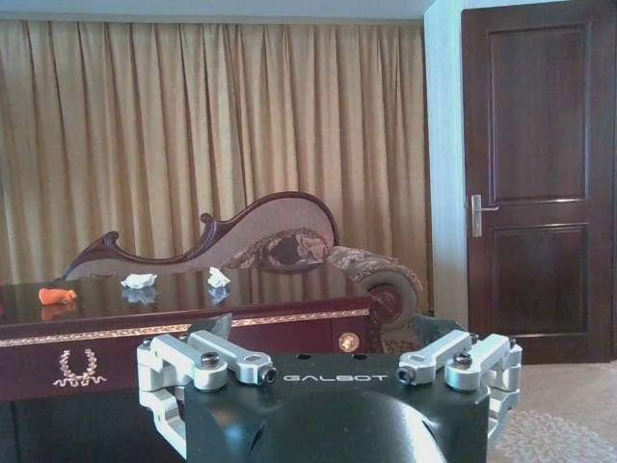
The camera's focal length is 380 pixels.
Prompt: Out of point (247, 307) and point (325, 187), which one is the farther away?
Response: point (325, 187)

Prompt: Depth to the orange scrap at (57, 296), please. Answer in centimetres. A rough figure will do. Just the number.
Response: 84

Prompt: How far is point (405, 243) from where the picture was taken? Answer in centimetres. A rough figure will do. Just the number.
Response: 311

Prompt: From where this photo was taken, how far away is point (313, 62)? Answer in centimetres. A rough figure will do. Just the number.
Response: 291

